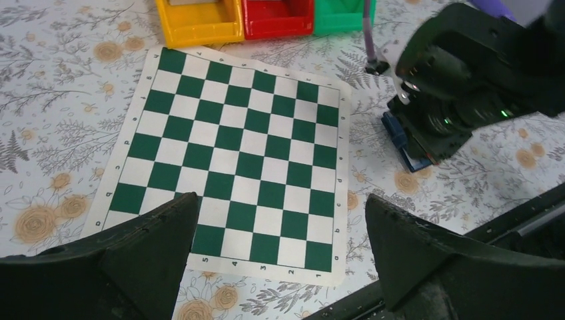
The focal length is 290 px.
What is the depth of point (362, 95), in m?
0.50
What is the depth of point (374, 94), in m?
0.51
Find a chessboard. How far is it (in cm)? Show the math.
Pixel: (234, 133)
Edges: (118, 138), (347, 194)
Size in the image = sqrt((347 - 118)^2 + (194 - 138)^2) = 236 px
Physical size: about 33.3 cm
Depth = focal length * physical size / size in the image = 290 * 33.3 / 236 = 40.9 cm
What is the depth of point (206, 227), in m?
0.37
